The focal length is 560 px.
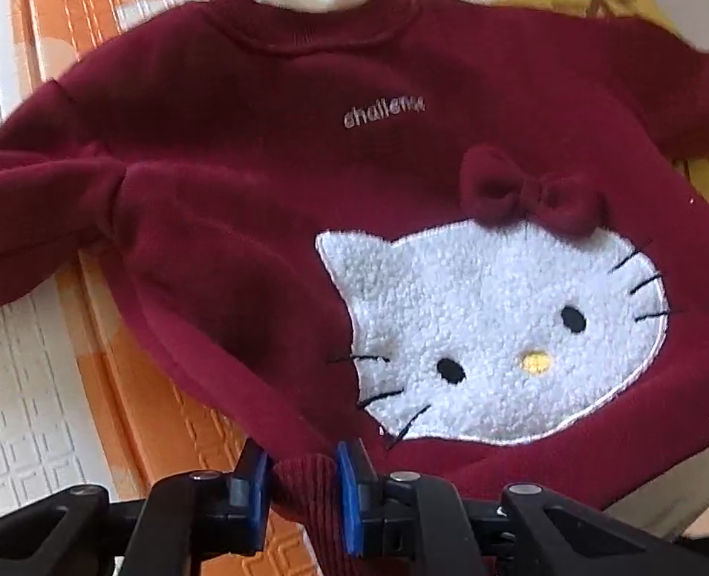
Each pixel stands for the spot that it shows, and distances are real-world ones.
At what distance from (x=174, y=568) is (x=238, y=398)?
8.8 cm

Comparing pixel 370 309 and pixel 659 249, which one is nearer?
pixel 370 309

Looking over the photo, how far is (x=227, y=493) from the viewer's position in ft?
0.337

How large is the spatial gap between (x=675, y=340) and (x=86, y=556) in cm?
25.8

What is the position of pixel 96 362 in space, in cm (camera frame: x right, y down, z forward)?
(-11.8, 3.4, 23.3)

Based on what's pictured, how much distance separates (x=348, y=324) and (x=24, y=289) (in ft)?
0.481

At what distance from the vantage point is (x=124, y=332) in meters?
0.240

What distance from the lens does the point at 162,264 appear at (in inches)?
7.45

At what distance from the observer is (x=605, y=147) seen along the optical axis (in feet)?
0.958

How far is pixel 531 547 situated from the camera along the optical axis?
0.079 m

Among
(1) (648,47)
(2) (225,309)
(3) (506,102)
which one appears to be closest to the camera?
(2) (225,309)

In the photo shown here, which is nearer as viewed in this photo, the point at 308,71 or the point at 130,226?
the point at 130,226

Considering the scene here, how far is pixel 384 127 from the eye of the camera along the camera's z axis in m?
0.267

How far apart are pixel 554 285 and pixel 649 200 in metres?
0.088

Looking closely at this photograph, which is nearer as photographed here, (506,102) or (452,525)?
(452,525)

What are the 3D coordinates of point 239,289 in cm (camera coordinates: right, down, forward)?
(-4.1, 0.0, 19.7)

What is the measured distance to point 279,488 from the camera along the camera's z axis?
0.442 ft

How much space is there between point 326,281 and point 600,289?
135mm

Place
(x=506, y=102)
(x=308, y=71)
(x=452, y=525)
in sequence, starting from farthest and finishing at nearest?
(x=506, y=102)
(x=308, y=71)
(x=452, y=525)

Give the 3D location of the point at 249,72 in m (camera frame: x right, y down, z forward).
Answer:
(-0.049, -0.106, 0.254)

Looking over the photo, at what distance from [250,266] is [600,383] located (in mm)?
158

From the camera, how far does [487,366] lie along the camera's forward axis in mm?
228

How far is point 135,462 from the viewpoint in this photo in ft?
0.731
